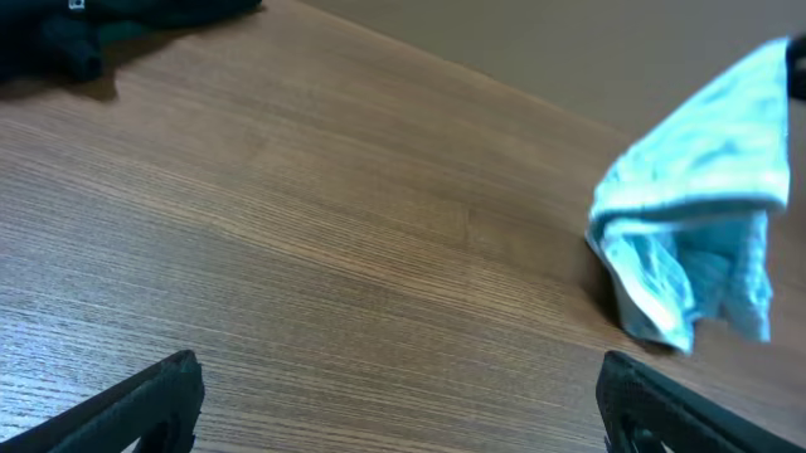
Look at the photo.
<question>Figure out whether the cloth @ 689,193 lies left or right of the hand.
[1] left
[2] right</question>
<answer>2</answer>
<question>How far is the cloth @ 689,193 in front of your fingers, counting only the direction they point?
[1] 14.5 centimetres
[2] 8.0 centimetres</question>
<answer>1</answer>
